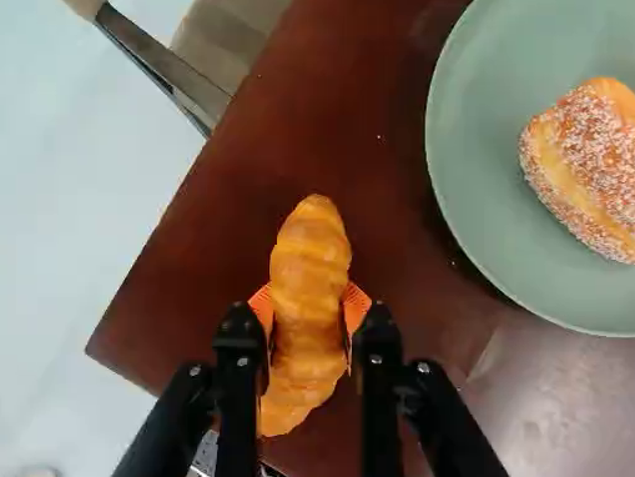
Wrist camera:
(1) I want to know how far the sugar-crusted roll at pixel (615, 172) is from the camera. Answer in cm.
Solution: approximately 15.3 centimeters
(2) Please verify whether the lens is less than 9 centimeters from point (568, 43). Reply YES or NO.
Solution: NO
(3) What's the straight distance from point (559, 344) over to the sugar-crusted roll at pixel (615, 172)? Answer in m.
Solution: approximately 0.118 meters
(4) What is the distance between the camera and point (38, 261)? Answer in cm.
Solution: approximately 90.4 centimeters
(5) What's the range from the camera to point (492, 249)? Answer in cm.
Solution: approximately 19.5 centimeters
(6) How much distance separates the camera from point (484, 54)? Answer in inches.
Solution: approximately 7.9 inches
